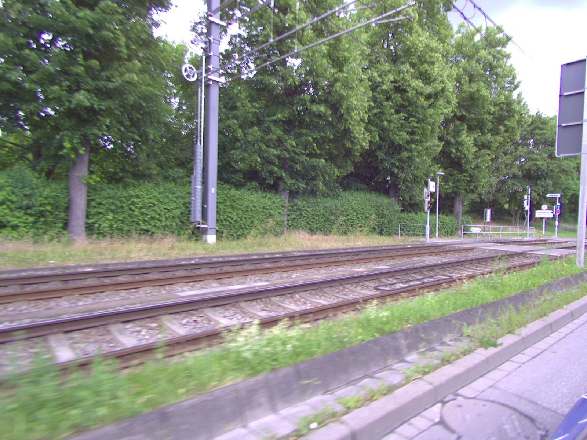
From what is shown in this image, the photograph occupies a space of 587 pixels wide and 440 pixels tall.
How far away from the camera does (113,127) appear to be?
1083cm

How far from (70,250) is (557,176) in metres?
50.6

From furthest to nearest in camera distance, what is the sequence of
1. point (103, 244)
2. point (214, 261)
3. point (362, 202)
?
point (362, 202) > point (103, 244) > point (214, 261)

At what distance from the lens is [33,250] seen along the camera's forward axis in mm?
9338

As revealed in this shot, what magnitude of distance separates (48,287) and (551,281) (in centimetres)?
943

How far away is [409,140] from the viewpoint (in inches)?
780

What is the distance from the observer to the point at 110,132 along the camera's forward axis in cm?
1083

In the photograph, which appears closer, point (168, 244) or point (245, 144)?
point (168, 244)

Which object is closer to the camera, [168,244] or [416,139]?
[168,244]

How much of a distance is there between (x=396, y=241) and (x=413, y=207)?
6961 mm

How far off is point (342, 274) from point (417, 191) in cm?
1353

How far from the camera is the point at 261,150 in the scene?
15.1 m

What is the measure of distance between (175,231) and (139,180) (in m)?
2.09

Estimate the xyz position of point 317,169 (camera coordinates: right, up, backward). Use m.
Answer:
(1.09, 2.23, -16.73)

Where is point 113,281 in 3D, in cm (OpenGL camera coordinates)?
(-380, -126, -781)

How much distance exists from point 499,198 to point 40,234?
50.1 metres

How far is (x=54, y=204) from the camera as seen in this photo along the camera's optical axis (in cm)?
1096

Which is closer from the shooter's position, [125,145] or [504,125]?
[125,145]

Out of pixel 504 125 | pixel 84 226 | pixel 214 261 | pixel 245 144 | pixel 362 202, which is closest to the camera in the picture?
pixel 214 261

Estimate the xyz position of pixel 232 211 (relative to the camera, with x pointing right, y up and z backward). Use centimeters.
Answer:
(-242, 33, -1448)

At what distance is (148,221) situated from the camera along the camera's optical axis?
492 inches

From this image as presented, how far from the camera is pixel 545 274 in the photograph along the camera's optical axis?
7.17 metres

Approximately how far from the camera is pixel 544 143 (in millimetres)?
42608
